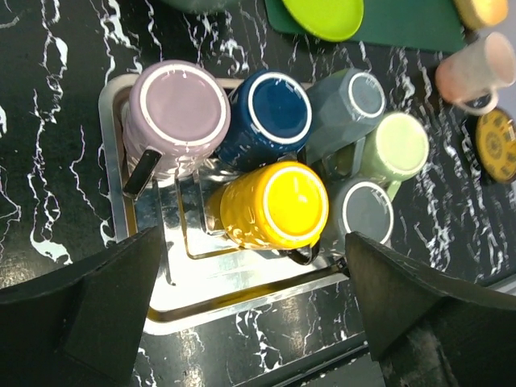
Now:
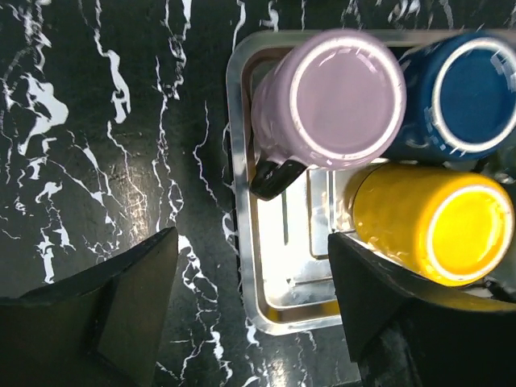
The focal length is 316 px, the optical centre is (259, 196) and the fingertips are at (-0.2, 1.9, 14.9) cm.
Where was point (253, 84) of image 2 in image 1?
[124, 113]
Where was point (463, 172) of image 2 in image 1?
[285, 161]
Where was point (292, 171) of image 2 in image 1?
[151, 160]
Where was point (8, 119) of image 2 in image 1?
out of view
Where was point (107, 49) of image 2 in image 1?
out of view
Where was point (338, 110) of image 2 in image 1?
[179, 111]
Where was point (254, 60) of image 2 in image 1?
[124, 95]
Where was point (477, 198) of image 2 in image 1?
[295, 177]
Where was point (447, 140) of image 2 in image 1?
[264, 135]
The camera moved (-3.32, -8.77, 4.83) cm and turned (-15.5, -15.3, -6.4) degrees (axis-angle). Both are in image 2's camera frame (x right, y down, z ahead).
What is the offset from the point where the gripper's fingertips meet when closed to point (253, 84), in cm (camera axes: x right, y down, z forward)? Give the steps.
Same point in image 1: (124, 113)
Lens distortion: small
With the camera's turn undone = (124, 113) rotated by (15.5, 15.3, 6.4) degrees = (221, 11)
Disparity in y = 11 - 84 = -73 px
Pixels from centre = 11 - 196 = -185 px
Depth = (focal length × move down - pixels from centre × move ahead) / disparity = (316 × (-8.77) - (-185) × 4.83) / (-73) = (-2771.32 - (-893.55)) / (-73) = -1877.77 / (-73) = 25.7 cm
Right of the camera = (x - centre x) × depth / focal length = (253 - 259) × 25.7 / 316 = -0.5 cm
Down from the camera = (y - centre y) × depth / focal length = (84 - 196) × 25.7 / 316 = -9.1 cm
Offset = (right, down, depth) - fingertips = (-0.5, -9.1, 25.7) - (-0.2, 1.9, 14.9) = (-0.3, -11.0, 10.8) cm
Is that point where the fingertips would close? no
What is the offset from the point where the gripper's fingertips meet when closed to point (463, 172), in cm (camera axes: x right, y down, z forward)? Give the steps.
Same point in image 1: (285, 161)
Lens distortion: small
With the camera's turn undone = (285, 161) rotated by (15.5, 15.3, 6.4) degrees = (389, 73)
Disparity in y = 73 - 172 = -99 px
Pixels from centre = 73 - 196 = -123 px
Depth = (focal length × move down - pixels from centre × move ahead) / disparity = (316 × (-8.77) - (-123) × 4.83) / (-99) = (-2771.32 - (-594.09)) / (-99) = -2177.23 / (-99) = 22.0 cm
Right of the camera ≈ 14.5 cm
Down from the camera ≈ -1.7 cm
Offset = (right, down, depth) - fingertips = (14.5, -1.7, 22.0) - (-0.2, 1.9, 14.9) = (14.7, -3.6, 7.1) cm
Is that point where the fingertips would close? no
